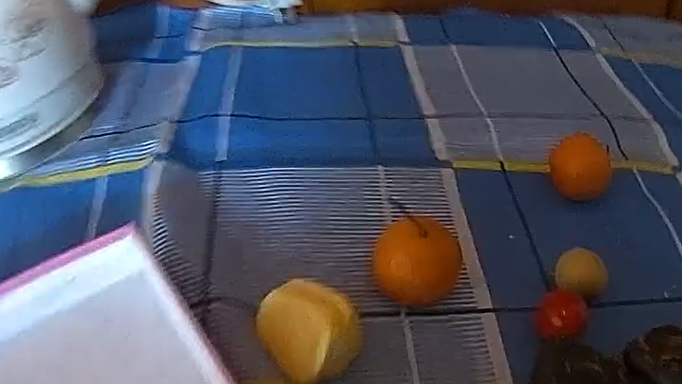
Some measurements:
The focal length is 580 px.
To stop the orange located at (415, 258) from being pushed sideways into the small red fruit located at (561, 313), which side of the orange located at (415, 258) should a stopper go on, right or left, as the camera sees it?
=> Right.
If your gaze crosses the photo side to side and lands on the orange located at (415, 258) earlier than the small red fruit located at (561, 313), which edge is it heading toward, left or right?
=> Right.
